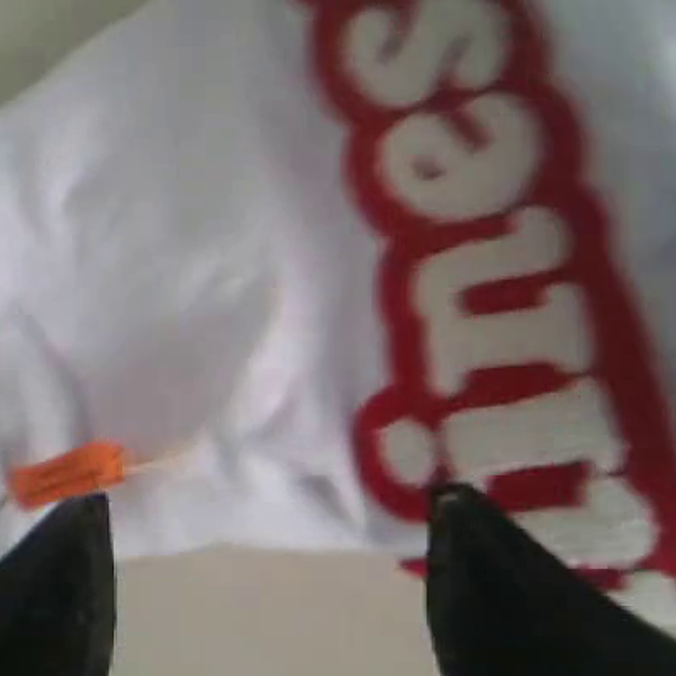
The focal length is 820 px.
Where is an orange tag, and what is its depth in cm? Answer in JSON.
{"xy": [69, 472], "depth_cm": 24.3}
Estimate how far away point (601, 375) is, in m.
0.207
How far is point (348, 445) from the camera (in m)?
0.238
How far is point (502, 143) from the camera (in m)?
0.225
